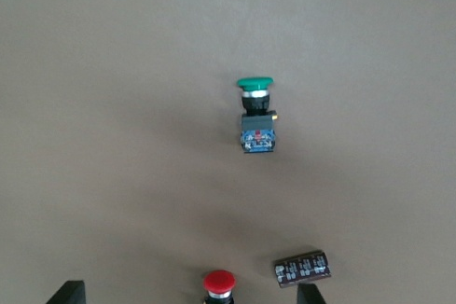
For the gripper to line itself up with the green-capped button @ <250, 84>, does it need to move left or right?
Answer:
right
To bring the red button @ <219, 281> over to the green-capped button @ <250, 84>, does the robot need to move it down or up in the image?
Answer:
up
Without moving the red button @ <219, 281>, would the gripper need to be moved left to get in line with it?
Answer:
no
